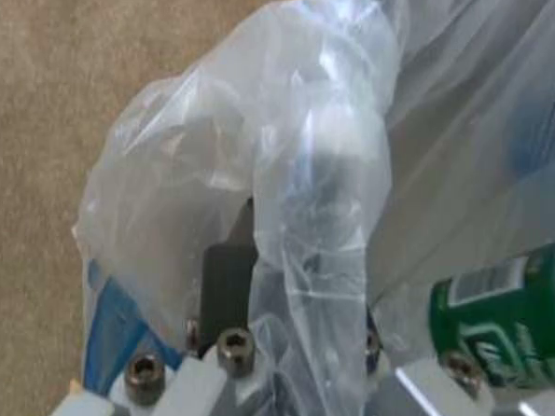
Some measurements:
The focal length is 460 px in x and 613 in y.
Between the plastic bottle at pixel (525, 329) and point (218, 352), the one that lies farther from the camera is the plastic bottle at pixel (525, 329).
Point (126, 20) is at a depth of 577 mm.
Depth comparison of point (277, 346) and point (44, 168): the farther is point (44, 168).
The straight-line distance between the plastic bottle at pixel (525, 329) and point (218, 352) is 153 mm.
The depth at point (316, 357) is 98 mm.
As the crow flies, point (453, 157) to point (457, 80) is 32 mm.
